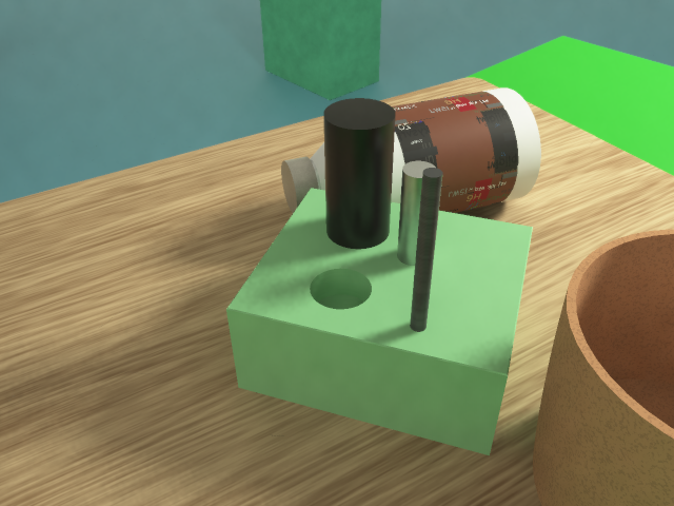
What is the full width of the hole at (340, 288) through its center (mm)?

About 26 millimetres

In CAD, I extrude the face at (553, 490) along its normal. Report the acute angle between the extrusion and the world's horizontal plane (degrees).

About 5°

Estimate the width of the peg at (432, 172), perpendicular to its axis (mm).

About 6 millimetres

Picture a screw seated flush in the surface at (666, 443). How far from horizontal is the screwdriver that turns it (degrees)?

About 0°

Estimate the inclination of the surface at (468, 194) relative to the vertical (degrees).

About 11°

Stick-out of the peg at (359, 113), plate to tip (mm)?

About 59 millimetres

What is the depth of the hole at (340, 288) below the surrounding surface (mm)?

About 15 millimetres

